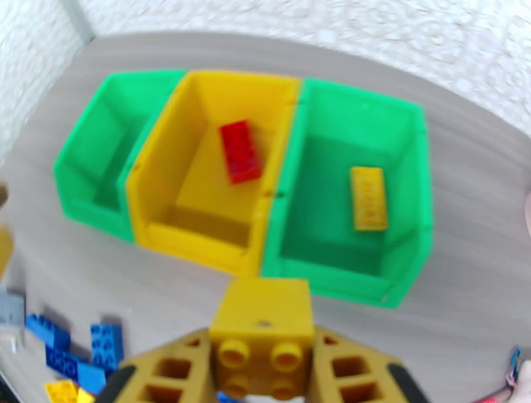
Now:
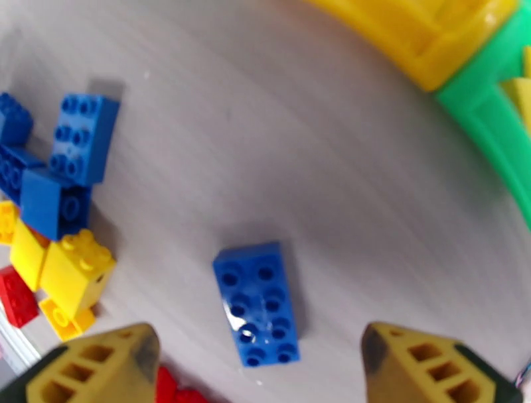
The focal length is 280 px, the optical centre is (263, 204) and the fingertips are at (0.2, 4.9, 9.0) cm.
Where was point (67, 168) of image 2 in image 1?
[104, 362]
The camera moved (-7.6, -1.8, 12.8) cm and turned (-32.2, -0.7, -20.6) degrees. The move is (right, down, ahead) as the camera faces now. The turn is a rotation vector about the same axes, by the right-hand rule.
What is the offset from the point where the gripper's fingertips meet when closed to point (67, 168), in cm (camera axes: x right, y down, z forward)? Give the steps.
Same point in image 1: (104, 362)
Lens distortion: too large to triangulate
Depth by eye: about 11.9 cm
Right of the camera: about -10.5 cm
Down from the camera: about -1.9 cm
Offset = (right, down, depth) - fingertips = (-10.5, -1.9, 11.9) - (0.2, 4.9, 9.0) = (-10.7, -6.8, 2.9) cm
Between the fingers? no
